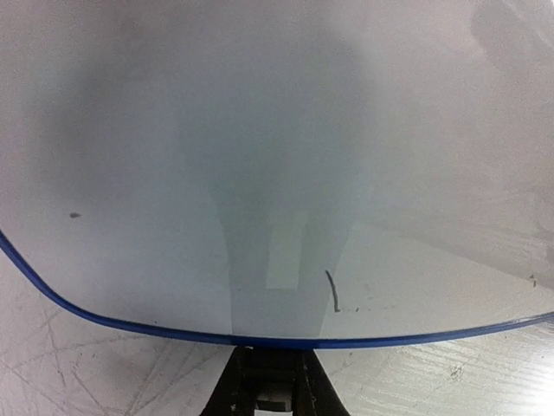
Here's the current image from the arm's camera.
depth to the whiteboard at (260, 173): 121 millimeters
the point at (278, 74) or the point at (238, 374) farther away: the point at (278, 74)
3D distance between the whiteboard at (260, 173) and the point at (192, 352): 78 millimeters
